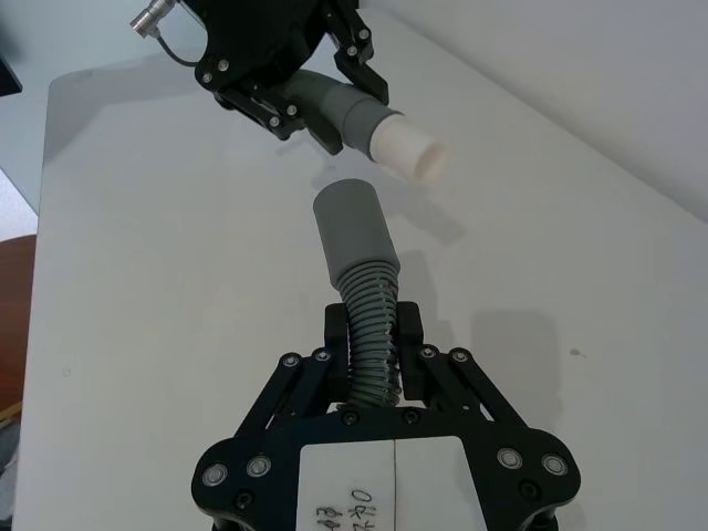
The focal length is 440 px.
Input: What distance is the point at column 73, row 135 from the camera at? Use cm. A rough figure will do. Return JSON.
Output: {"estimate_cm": 54}
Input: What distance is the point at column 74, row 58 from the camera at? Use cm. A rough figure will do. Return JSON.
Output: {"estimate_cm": 88}
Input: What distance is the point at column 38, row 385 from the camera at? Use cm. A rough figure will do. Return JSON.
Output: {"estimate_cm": 31}
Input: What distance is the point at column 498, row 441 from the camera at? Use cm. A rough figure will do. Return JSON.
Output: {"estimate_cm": 11}
